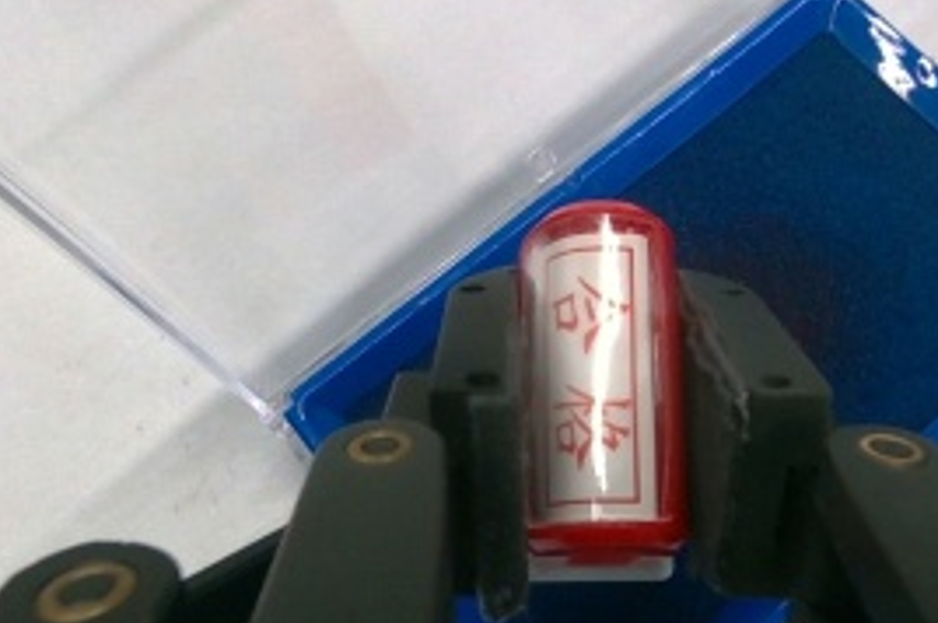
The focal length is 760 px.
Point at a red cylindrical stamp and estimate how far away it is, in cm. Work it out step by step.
Position in the image: (600, 313)
Edges: (596, 203), (610, 574)
Apparent size = √((610 − 596)² + (574 − 203)²) = 371 px
Real size ≈ 5.0 cm
Depth = focal length × real size / apparent size = 760 × 5.0 / 371 = 10.2 cm
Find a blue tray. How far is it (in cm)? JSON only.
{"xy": [848, 190], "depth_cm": 13.7}
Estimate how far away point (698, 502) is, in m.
0.10
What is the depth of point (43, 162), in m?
0.17
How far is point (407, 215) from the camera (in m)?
0.16
